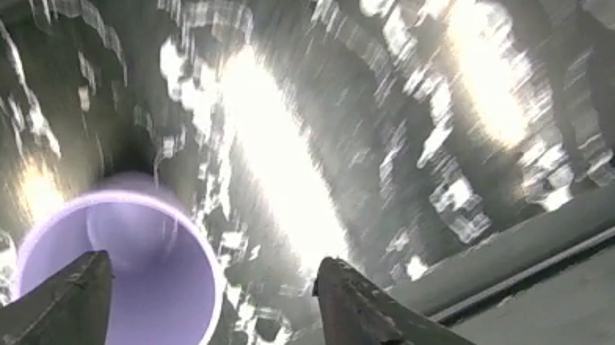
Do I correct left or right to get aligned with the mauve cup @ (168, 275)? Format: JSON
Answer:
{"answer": "left"}
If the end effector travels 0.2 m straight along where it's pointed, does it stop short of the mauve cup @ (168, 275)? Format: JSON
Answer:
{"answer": false}
